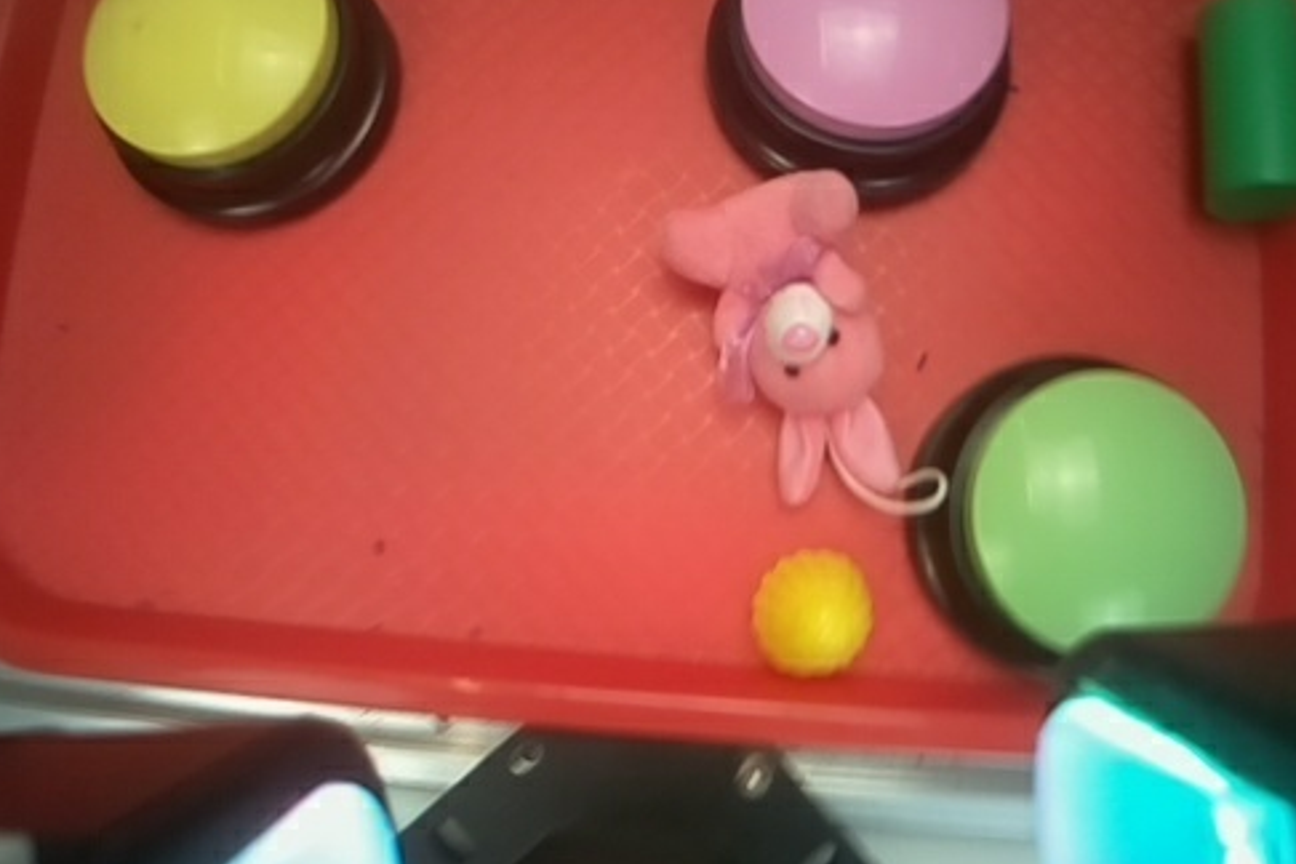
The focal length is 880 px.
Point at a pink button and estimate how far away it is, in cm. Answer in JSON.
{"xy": [868, 25], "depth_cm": 25.4}
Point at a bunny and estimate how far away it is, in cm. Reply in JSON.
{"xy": [793, 326], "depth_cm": 25.2}
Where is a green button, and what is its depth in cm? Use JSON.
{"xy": [1100, 502], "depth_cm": 23.3}
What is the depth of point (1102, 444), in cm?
23.6
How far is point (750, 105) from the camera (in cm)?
26.8
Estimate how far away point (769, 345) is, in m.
0.256
